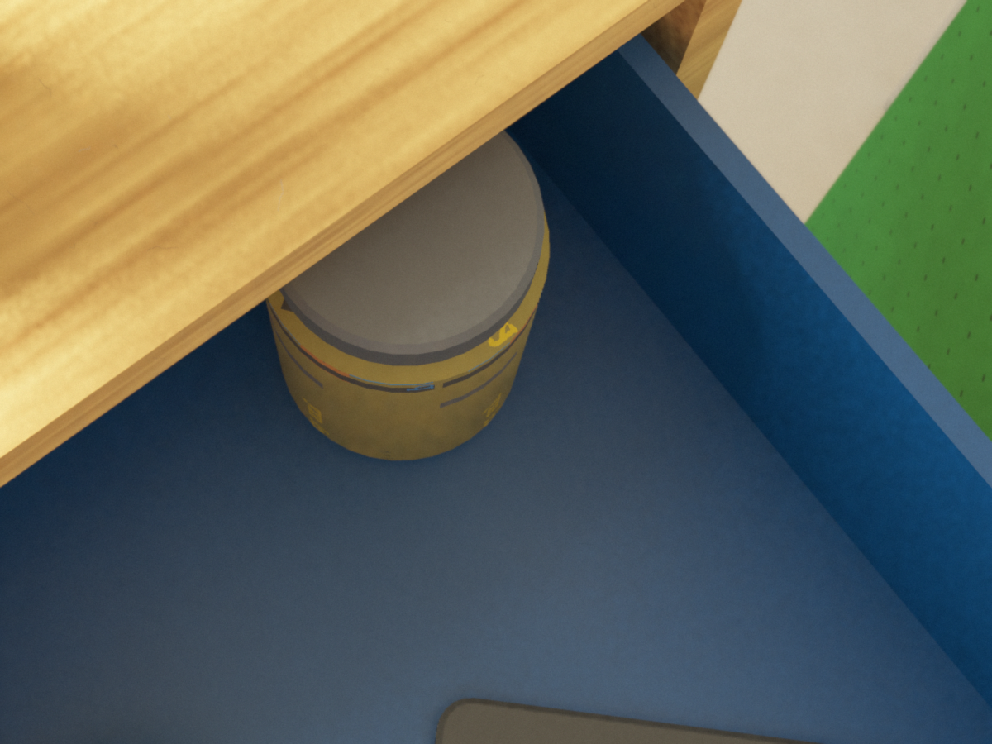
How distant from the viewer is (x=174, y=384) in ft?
1.695

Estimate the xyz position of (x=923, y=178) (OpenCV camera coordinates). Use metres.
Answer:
(0.219, -0.099, 0.837)

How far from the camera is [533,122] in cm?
52.2

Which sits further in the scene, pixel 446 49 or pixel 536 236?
pixel 536 236

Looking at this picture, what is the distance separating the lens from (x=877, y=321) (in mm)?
417

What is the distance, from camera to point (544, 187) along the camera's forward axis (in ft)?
1.778

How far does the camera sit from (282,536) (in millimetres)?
507

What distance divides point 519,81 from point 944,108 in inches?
19.89

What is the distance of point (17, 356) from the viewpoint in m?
0.352

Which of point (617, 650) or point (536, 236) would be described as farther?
point (617, 650)

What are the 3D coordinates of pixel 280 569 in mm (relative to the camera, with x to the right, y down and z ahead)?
(-66, 61, 504)

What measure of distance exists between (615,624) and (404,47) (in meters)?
0.209

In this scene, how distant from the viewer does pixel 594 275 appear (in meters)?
0.535

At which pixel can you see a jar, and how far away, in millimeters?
[420,312], 401 millimeters

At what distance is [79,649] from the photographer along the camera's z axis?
0.494m

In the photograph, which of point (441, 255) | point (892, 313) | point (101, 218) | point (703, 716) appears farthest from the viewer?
point (892, 313)

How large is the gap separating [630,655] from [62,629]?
0.569ft

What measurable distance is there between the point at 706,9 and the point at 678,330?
135mm
